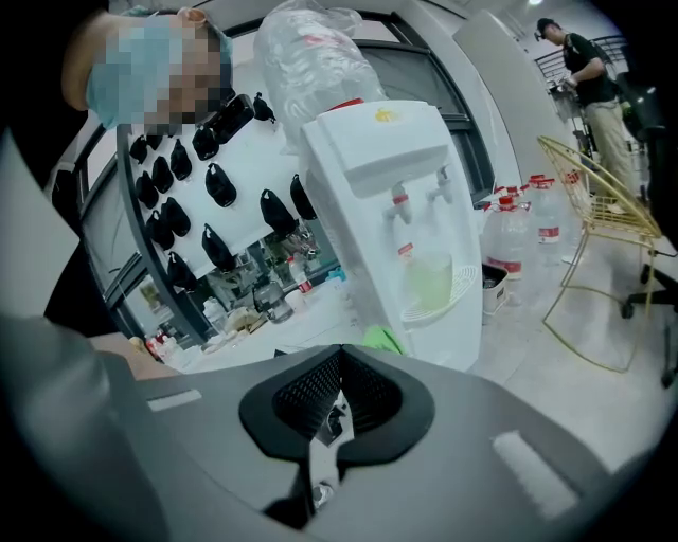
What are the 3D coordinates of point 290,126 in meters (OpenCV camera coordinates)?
(-0.124, -0.345, 0.307)

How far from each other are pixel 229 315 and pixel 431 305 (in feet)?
2.801

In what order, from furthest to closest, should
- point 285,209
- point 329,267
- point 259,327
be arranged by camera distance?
point 329,267 → point 285,209 → point 259,327

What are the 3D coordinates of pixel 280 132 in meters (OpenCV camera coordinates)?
(-0.344, -0.756, 0.708)

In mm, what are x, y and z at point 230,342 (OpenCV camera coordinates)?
(-556, 377, 663)

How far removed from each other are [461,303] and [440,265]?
168mm

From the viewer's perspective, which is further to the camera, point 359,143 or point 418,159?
point 418,159

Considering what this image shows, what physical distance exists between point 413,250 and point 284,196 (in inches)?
30.18

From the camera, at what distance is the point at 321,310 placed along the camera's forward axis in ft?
2.161

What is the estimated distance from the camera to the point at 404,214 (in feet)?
0.768

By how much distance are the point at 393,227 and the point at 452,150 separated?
0.219 metres

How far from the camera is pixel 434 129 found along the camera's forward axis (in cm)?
22.5

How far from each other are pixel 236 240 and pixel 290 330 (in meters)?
0.587

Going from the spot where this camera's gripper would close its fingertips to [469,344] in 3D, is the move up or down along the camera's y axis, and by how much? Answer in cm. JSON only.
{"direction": "down", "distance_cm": 19.3}

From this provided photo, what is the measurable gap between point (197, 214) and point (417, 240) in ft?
3.555

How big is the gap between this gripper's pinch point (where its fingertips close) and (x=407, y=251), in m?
0.251

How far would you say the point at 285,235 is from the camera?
32.86 inches

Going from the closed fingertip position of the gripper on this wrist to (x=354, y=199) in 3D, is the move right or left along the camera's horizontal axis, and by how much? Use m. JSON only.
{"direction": "right", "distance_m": 0.026}

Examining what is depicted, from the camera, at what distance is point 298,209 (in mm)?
819

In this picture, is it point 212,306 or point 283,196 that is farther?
point 283,196

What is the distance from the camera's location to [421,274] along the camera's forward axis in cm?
26.9

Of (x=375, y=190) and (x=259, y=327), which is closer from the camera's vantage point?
(x=375, y=190)

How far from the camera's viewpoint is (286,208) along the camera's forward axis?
2.624 ft

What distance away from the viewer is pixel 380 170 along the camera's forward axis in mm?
242

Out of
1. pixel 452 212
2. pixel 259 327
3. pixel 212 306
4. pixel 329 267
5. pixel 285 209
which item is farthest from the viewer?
pixel 329 267

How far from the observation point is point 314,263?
1032 millimetres

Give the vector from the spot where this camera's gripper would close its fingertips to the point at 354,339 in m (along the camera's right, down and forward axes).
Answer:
(0.050, 0.187, 0.397)
